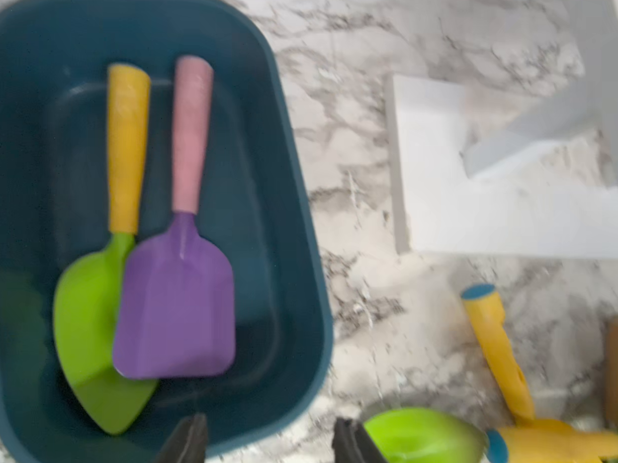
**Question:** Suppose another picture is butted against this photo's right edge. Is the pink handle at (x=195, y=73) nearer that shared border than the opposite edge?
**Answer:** no

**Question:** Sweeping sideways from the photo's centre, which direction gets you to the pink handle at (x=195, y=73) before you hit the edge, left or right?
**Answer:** left

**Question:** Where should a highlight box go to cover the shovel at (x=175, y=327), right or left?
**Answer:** left

